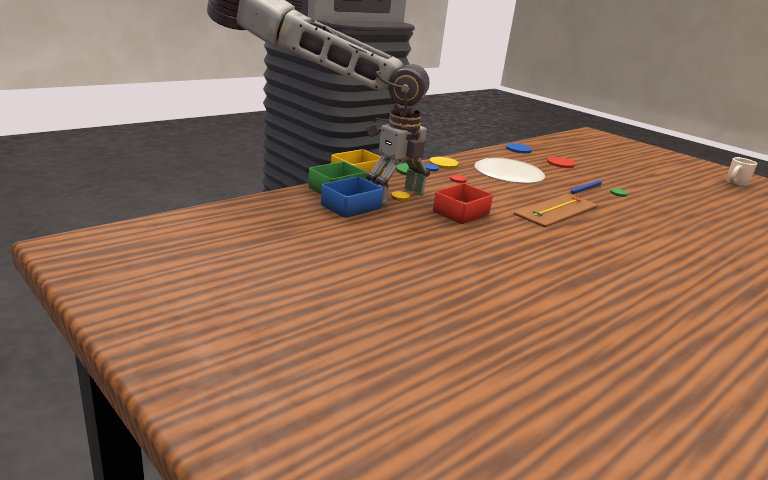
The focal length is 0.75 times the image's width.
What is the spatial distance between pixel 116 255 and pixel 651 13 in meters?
6.33

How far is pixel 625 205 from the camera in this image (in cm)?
135.0

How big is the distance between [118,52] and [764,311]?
217.89 inches

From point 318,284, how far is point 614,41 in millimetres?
6315

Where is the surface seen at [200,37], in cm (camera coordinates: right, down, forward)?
(-179.4, -198.0, 569.9)

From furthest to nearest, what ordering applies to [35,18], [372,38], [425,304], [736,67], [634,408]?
[736,67], [35,18], [372,38], [425,304], [634,408]

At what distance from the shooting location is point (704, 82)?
568.6 centimetres

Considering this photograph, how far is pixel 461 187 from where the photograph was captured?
1.23 m

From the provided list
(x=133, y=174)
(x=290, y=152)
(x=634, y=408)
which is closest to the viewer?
(x=634, y=408)

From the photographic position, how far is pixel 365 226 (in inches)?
43.03

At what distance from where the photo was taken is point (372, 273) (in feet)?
3.06

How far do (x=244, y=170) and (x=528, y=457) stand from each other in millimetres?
3247

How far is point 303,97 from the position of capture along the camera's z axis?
168.0 cm

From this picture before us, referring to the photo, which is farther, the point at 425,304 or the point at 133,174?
the point at 133,174

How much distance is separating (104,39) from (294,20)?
15.732ft

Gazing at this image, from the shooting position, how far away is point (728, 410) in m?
0.71

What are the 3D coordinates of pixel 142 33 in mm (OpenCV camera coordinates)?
(-2202, -1883, 5314)

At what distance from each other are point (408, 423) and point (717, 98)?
241.75 inches

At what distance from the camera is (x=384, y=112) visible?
170.0 cm

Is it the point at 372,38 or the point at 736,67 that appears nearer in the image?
the point at 372,38

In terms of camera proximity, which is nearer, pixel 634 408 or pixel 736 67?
pixel 634 408

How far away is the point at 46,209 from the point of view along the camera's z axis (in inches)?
111.74

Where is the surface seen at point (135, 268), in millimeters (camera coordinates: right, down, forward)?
(-371, 43, 870)
